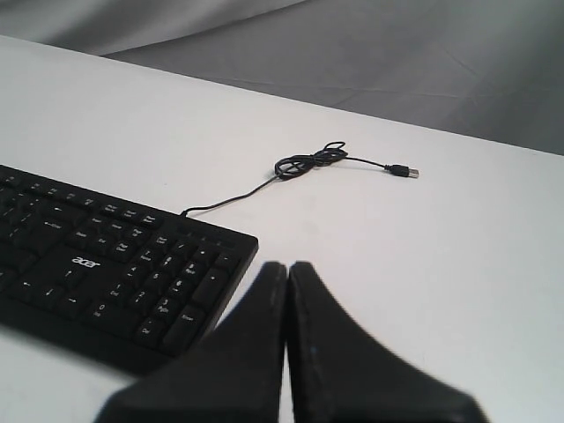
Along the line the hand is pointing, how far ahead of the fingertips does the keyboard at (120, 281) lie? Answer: Estimated 18.1 cm.
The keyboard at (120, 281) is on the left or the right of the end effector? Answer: Left!
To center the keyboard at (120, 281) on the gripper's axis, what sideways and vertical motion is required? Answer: The gripper should go 11.9 cm left and 10.0 cm down.
